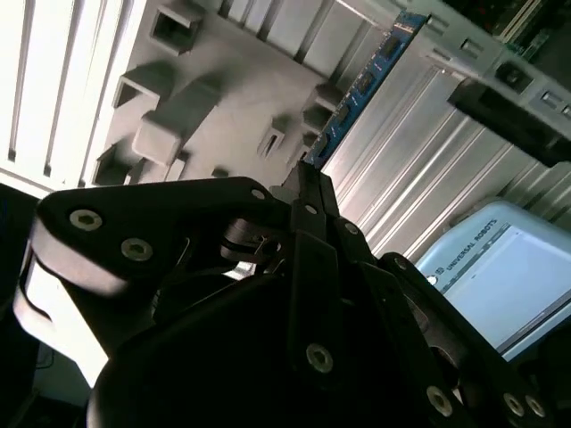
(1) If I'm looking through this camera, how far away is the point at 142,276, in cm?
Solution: 7.0 centimetres.
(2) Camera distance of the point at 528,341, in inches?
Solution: 20.5 inches.
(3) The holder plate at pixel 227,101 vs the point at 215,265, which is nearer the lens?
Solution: The point at 215,265.
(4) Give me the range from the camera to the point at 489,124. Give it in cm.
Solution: 22.6 centimetres.
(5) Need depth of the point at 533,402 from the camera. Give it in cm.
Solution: 8.7 centimetres.
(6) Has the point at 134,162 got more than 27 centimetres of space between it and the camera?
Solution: Yes.
